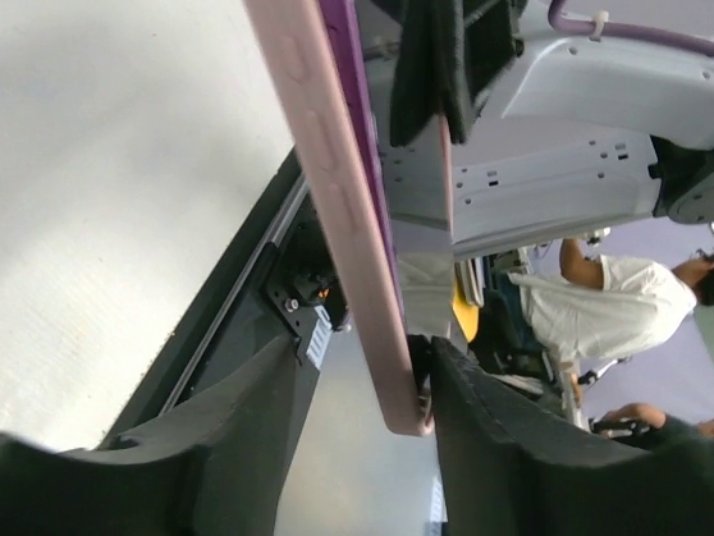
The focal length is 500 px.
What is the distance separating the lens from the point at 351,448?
538 millimetres

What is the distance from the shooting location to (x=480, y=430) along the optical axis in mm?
82

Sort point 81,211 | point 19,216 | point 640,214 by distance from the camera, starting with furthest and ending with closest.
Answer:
point 640,214 → point 81,211 → point 19,216

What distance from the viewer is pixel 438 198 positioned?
14.6 cm

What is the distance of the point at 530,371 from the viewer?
1.967 m

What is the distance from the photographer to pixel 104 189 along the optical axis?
33.4cm

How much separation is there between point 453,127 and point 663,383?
3.905 m

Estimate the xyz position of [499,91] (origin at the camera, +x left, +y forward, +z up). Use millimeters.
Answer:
(-90, 317, 111)

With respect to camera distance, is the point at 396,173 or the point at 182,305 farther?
the point at 182,305

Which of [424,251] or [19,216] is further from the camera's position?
[19,216]

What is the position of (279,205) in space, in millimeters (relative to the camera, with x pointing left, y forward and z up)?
(80, 528, 65)

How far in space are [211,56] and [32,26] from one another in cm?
17.7

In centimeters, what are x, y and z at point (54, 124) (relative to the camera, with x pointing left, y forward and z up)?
(18.5, 31.1, 8.8)

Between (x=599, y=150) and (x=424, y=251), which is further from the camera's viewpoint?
(x=599, y=150)

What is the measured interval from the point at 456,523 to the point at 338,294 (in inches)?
18.43

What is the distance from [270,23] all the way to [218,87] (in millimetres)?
423

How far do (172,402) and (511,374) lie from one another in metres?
1.847

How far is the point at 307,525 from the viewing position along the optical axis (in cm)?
43.9

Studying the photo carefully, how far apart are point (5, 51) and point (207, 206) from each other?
0.546ft

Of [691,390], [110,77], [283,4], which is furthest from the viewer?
[691,390]

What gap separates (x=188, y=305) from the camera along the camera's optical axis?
0.381m

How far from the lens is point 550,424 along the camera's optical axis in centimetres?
8.1

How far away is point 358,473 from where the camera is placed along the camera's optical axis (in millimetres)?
540
